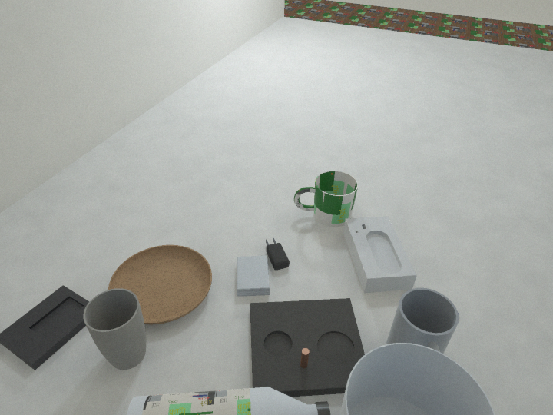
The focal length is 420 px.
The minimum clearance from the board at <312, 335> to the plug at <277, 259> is 7.0 centimeters.
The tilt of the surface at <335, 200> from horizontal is 88°.
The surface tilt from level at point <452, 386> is 90°.
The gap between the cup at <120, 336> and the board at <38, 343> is 5.5 centimeters.
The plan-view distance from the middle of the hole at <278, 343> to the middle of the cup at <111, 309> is 19.4 centimeters.
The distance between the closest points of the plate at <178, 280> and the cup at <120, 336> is 1.1 centimeters.
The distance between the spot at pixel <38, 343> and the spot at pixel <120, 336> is 14.8 centimeters.
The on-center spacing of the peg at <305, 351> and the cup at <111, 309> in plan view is 22.7 centimeters.
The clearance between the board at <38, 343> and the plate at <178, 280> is 1.7 centimeters.
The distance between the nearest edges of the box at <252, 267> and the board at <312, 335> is 2.3 centimeters.
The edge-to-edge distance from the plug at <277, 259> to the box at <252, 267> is 0.5 centimeters.
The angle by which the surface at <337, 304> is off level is 0°.
